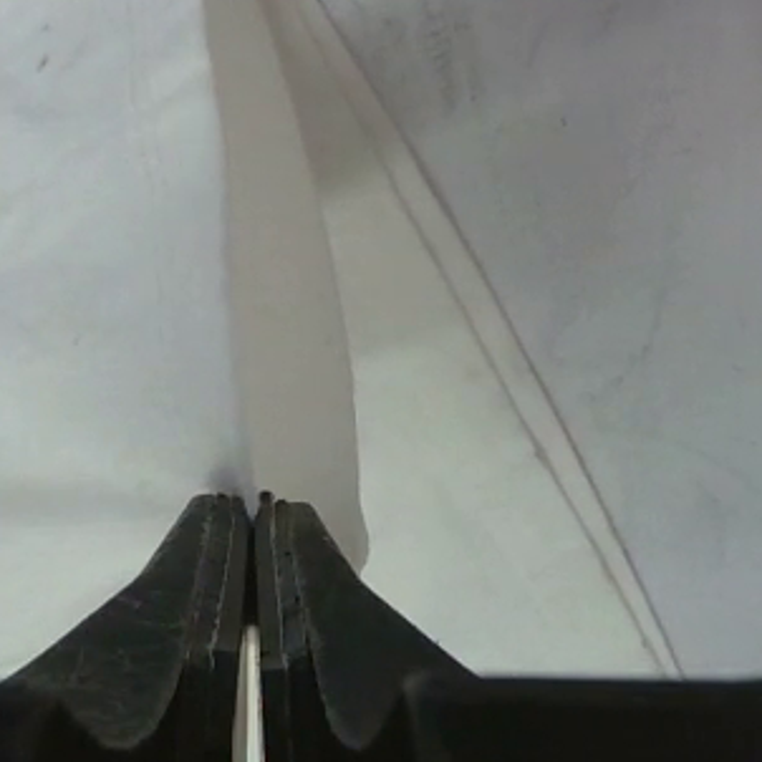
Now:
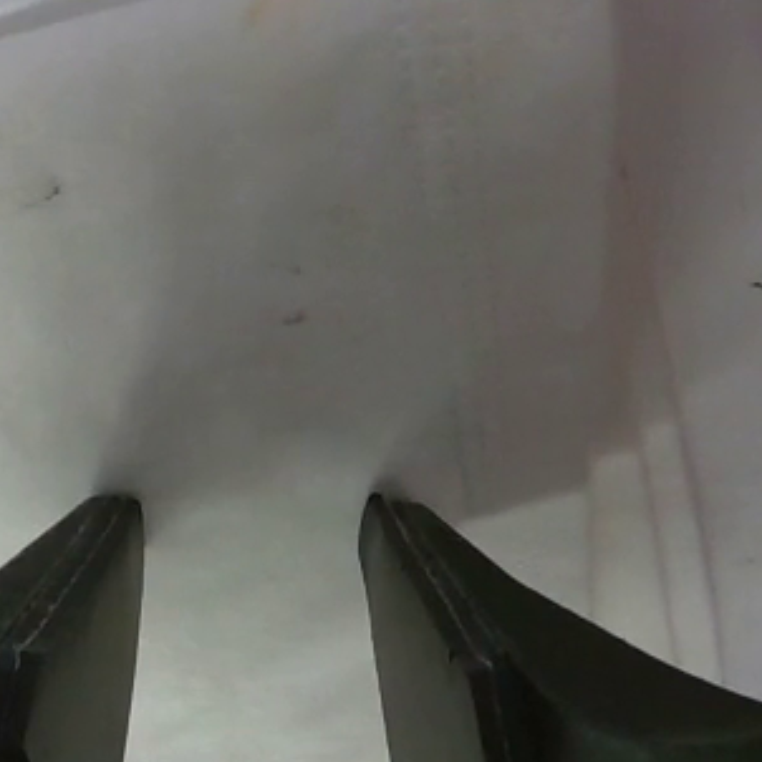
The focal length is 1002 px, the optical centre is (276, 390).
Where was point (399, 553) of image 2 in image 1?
on the gripper
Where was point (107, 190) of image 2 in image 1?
out of view
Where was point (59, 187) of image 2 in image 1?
out of view
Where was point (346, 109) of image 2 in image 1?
out of view
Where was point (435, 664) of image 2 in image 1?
on the gripper
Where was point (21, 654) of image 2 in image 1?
on the gripper
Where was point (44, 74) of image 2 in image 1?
out of view
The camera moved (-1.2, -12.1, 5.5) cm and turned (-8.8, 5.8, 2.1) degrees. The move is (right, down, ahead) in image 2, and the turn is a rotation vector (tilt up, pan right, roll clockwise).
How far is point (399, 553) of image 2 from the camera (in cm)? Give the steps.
Match in image 1: it moves with the camera, so can't triangulate
Depth ≈ 12.1 cm
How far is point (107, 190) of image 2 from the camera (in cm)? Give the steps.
Match in image 1: out of view, so can't triangulate
Depth ≈ 12.4 cm
